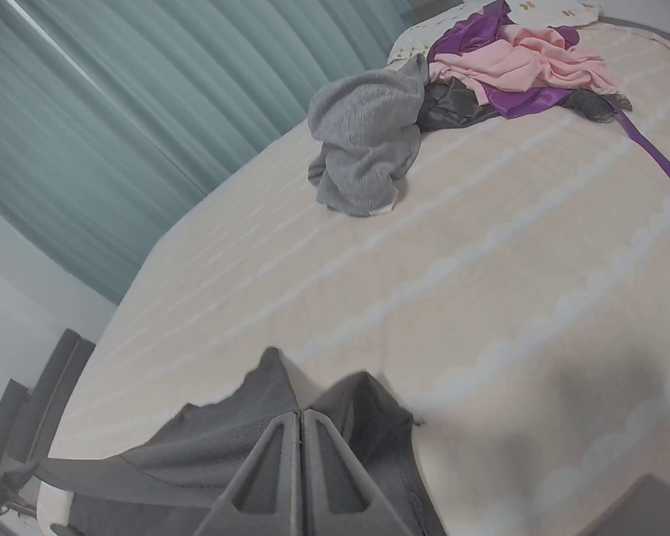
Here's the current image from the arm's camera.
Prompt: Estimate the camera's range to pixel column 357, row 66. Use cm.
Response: Around 116.7 centimetres

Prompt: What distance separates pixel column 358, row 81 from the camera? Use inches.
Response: Around 11.4 inches

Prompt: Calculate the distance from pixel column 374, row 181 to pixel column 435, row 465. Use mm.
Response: Around 232 millimetres

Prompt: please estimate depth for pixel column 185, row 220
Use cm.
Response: Around 108.0 centimetres

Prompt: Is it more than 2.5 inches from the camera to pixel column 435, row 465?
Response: Yes

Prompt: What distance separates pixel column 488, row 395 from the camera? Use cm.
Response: Around 11.9 centimetres

